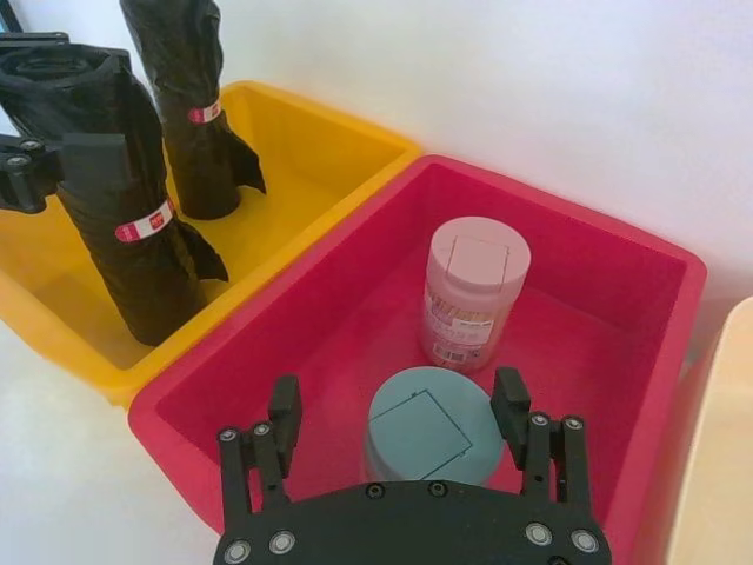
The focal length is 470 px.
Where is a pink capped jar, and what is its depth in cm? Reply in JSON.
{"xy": [475, 294], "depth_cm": 22.0}
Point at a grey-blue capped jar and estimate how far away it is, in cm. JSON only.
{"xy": [437, 434], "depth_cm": 14.9}
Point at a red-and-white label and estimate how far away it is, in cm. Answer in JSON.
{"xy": [144, 221], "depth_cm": 21.3}
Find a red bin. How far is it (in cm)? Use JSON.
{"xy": [561, 205], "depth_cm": 28.1}
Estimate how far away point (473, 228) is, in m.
0.24
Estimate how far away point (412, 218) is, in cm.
31.4
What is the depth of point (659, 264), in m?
0.26
